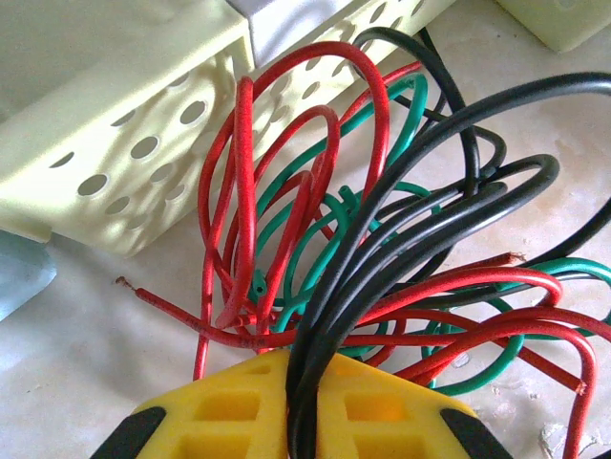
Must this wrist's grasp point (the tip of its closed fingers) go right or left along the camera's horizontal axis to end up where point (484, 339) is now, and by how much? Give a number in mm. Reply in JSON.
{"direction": "right", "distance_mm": 43}

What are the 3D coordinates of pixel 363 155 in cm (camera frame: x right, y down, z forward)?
(2.6, -3.1, 15.3)

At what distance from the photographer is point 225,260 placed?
12.0 cm

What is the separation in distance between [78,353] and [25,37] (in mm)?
135

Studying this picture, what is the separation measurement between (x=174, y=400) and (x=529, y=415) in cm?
12.1

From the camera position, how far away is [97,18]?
16.4 centimetres

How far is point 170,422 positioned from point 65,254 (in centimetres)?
10.2

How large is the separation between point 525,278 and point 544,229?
0.277 feet

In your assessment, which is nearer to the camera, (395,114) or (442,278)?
(442,278)

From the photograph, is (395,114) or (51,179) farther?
(395,114)

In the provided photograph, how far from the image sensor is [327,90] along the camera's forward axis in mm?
143

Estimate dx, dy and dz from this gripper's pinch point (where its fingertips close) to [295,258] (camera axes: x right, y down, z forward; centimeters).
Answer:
(-0.2, -2.6, 3.3)

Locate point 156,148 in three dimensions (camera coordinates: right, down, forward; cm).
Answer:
(-3.6, -2.1, 9.3)

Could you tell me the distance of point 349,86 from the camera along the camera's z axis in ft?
0.531

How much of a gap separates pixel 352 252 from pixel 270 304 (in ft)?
0.110

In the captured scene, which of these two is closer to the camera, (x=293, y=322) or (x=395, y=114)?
(x=293, y=322)

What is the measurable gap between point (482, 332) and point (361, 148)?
0.292 ft

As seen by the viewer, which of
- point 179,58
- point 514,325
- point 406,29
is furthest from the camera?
point 406,29

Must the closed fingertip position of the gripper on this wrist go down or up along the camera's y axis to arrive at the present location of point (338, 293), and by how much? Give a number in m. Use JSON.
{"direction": "up", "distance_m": 0.023}

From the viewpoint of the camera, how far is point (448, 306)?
3.72 inches

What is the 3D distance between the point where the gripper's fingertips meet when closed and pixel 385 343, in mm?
23

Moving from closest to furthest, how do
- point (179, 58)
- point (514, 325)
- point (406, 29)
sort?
point (179, 58), point (514, 325), point (406, 29)

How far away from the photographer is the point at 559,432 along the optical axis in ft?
0.410

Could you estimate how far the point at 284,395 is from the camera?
7.2cm

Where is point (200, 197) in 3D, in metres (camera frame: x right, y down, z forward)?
(-0.029, -0.010, 0.109)

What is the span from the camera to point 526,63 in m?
0.171

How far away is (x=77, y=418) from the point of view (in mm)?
120
